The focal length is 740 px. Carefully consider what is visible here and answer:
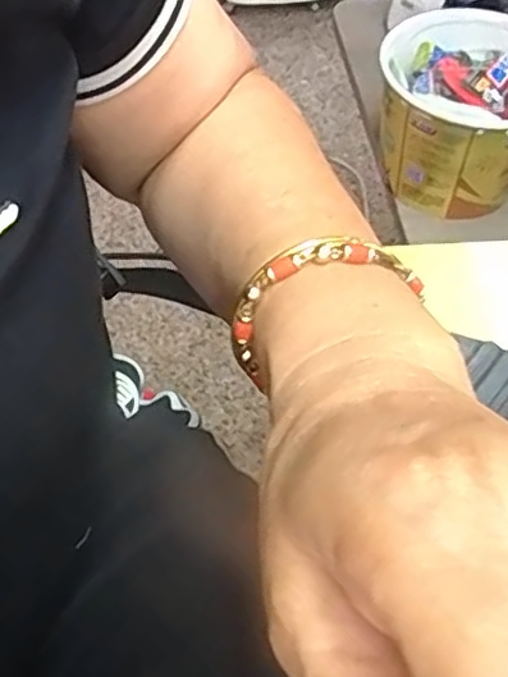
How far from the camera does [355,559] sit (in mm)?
116

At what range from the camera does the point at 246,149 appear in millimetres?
273

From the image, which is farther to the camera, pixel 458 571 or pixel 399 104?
pixel 399 104

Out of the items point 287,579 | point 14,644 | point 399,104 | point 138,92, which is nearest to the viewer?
point 287,579

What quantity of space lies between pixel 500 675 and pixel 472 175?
1.742ft

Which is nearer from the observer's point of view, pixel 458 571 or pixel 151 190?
pixel 458 571

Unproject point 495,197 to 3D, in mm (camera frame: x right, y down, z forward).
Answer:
(197, -115, 601)

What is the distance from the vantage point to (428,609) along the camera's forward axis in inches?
3.97

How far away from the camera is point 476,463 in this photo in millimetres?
115

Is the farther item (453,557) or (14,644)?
(14,644)

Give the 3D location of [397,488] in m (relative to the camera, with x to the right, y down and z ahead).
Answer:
(0.022, 0.023, 0.115)

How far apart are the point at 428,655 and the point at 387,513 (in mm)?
21

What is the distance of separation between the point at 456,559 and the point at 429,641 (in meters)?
0.012

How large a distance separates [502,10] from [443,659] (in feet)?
2.057

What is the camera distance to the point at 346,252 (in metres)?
0.217

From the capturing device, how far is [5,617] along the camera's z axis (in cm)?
22.1

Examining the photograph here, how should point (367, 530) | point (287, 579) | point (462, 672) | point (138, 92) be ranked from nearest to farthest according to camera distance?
point (462, 672)
point (367, 530)
point (287, 579)
point (138, 92)

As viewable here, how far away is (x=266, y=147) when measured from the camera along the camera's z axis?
27.3 cm

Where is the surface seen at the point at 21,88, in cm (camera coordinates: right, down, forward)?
(-5.6, -6.0, 17.5)

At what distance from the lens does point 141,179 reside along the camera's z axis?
11.88 inches

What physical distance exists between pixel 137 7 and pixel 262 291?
0.320 feet

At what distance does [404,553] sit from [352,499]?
0.58 inches

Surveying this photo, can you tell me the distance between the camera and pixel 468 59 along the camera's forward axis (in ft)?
1.962
